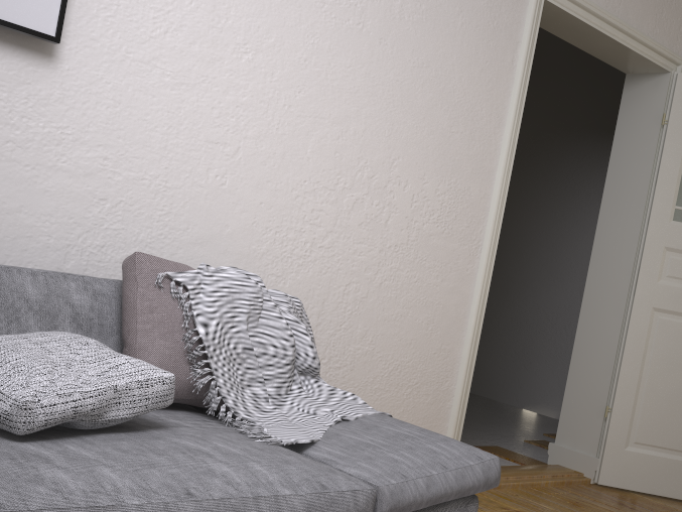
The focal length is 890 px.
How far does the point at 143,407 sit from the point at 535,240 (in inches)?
227

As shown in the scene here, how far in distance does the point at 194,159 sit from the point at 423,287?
1.15 m

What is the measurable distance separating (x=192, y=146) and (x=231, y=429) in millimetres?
1047

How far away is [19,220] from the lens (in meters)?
2.55

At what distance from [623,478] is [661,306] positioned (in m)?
0.91

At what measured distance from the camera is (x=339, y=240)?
10.8ft

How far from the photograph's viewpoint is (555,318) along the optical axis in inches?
278

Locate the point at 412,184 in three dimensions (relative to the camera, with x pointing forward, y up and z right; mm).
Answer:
(3494, 277, 280)

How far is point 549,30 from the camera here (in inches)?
169

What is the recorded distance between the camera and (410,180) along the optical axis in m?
3.48

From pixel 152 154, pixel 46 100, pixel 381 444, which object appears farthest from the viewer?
pixel 152 154

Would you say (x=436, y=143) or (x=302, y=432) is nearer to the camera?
(x=302, y=432)

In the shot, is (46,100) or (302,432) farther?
(46,100)

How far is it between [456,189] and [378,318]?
2.11 ft

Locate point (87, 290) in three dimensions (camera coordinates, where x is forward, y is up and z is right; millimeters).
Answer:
(2372, -92, -658)

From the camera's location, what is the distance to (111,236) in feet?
8.95

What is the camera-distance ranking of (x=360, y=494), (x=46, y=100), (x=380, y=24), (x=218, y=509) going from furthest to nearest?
(x=380, y=24) > (x=46, y=100) > (x=360, y=494) > (x=218, y=509)

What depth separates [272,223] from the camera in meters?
3.09

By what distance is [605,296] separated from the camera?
4.65 m

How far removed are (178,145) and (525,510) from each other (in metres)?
2.13

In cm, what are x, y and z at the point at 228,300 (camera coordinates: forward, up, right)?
(244, -12, -30)

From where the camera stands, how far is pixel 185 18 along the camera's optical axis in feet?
9.21

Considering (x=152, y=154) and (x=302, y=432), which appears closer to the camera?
(x=302, y=432)
